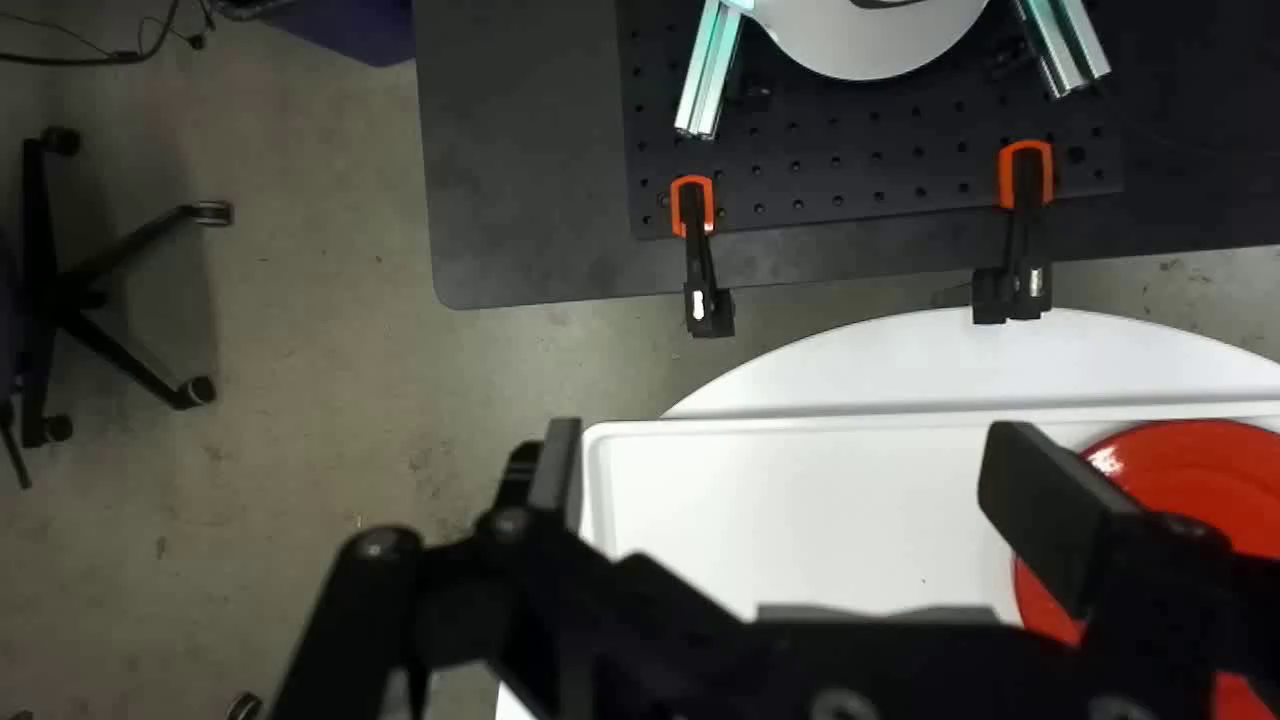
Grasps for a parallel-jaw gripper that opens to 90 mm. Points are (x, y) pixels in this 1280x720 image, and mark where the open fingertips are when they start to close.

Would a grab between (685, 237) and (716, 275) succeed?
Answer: No

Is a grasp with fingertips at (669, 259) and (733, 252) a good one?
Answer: Yes

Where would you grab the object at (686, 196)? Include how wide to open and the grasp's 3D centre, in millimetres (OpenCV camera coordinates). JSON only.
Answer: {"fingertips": [[676, 257], [725, 254]], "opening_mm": 36, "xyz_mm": [43, -78, 536]}

